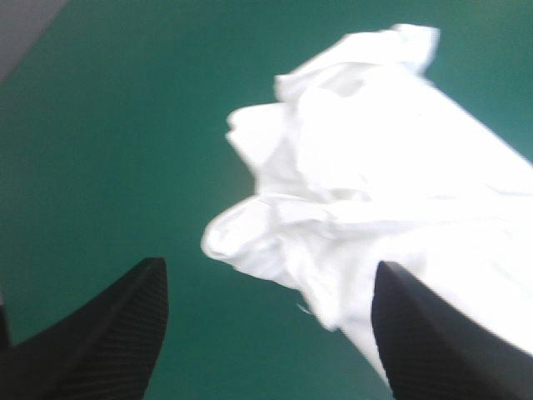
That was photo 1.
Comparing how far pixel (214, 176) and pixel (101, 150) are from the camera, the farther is pixel (101, 150).
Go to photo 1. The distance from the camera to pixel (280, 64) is 33.5 centimeters.
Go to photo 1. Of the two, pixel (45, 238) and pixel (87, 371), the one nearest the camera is pixel (87, 371).
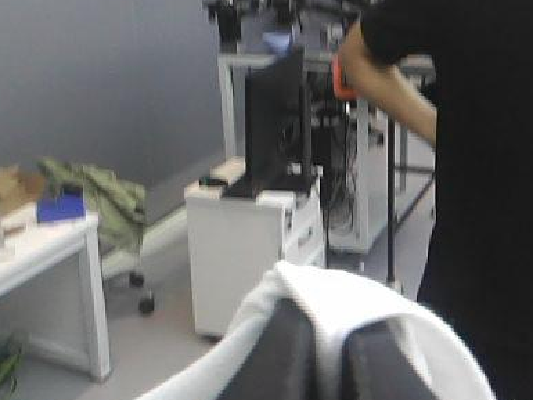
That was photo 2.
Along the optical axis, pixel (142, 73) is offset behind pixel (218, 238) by 115.4 centimeters.
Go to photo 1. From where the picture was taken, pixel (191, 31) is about 40.2 centimeters away.
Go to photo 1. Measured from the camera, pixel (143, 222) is 37.4 centimeters away.
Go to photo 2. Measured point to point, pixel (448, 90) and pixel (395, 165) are 204.8 centimeters apart.
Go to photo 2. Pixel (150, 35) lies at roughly 368.1 centimeters from the camera.
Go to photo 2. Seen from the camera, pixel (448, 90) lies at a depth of 101.2 centimeters.
